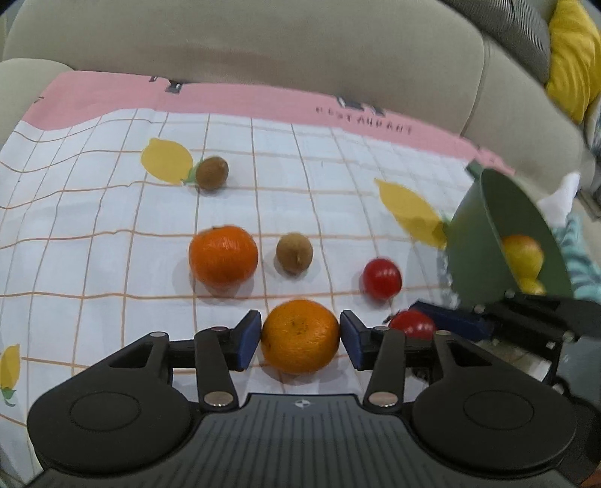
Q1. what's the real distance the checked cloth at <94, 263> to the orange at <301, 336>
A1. 152 millimetres.

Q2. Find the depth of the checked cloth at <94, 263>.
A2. 158 millimetres.

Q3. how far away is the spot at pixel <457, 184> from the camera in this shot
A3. 348 millimetres.

